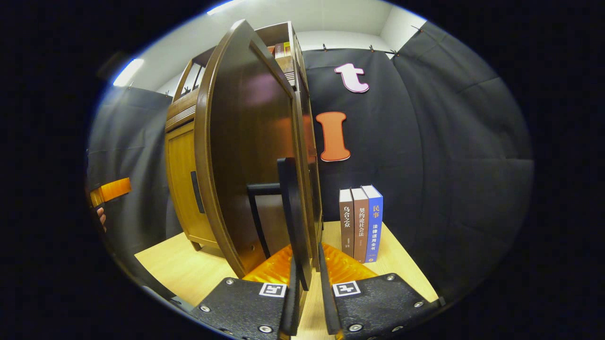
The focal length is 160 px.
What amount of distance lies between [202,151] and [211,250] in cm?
72.3

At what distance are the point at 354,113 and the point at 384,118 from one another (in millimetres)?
189

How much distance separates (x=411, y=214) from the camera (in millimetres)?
754

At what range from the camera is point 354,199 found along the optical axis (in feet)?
1.243

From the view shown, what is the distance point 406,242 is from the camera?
2.523 feet

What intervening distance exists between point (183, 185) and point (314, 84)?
3.014 feet

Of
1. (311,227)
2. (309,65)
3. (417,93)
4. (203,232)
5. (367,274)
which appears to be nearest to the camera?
(367,274)

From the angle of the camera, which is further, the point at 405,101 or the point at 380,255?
the point at 405,101

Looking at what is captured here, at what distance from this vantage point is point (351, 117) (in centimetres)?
77.7

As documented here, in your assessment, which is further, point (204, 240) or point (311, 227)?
point (204, 240)

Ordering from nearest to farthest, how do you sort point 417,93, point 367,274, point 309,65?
point 367,274
point 417,93
point 309,65

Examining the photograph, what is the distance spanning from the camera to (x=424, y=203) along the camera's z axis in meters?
0.721

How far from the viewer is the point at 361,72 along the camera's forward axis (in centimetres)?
72.5

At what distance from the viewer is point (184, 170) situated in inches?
16.48

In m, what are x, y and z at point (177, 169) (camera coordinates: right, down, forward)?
(-0.478, -0.019, 0.424)

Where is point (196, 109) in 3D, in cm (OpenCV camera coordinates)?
(-8.5, -5.8, 8.8)

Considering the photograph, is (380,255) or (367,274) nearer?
(367,274)

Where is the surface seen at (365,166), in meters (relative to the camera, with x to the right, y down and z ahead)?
(0.344, -0.046, 0.793)

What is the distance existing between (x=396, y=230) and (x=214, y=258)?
1039 millimetres

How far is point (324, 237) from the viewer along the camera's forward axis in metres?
0.649

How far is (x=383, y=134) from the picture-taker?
75.2 centimetres

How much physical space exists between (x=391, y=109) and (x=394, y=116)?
0.054 metres

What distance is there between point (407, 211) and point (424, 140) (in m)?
0.509
